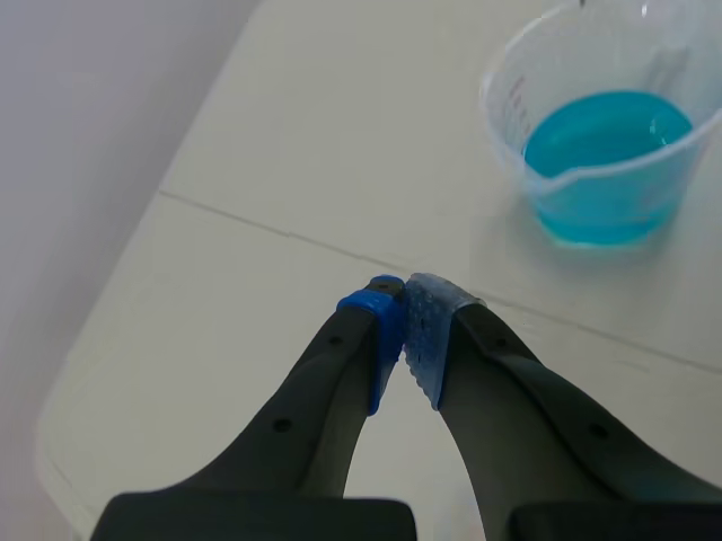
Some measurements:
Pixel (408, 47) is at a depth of 34.7 cm.
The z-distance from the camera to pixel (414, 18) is 35.5 cm.
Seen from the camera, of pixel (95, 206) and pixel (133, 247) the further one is pixel (95, 206).
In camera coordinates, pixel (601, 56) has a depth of 21.2 cm.
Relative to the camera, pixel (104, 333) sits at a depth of 40.4 cm.
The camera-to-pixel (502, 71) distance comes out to 20.5 cm.
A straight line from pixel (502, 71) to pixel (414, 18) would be 18.9 cm long.
